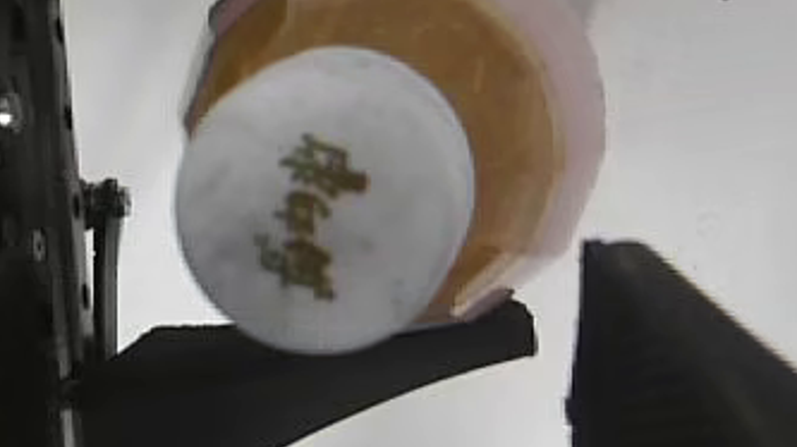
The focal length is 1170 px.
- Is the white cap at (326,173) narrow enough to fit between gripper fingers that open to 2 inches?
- yes
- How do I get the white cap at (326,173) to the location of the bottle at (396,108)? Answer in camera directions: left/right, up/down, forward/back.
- 0.3 inches to the right, 0.2 inches up and 0.1 inches forward
